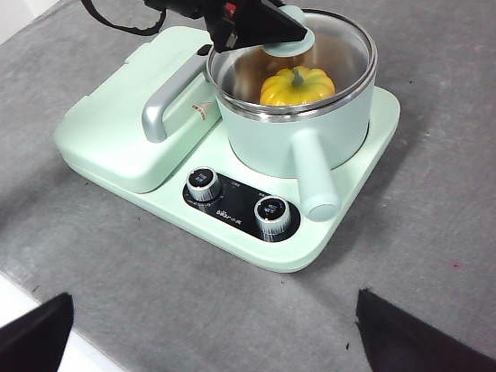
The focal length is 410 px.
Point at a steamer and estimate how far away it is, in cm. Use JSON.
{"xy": [298, 141], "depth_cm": 36.7}
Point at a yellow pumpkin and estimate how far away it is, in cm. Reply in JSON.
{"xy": [296, 86], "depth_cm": 42.5}
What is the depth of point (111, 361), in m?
0.40
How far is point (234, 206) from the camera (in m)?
0.41
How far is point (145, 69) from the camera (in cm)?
53.1
